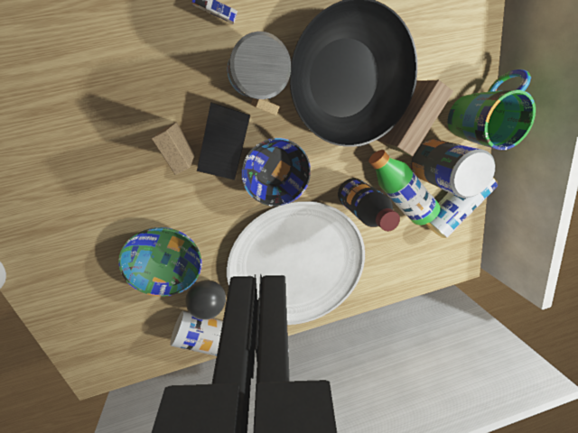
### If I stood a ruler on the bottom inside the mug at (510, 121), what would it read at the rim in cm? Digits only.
8.2

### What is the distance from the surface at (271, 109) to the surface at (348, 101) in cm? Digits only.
14.6

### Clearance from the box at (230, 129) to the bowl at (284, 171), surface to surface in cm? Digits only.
1.0

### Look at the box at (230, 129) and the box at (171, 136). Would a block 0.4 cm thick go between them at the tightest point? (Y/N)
Y

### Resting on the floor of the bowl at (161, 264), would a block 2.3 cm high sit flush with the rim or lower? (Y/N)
Y

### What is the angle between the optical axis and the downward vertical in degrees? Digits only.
25

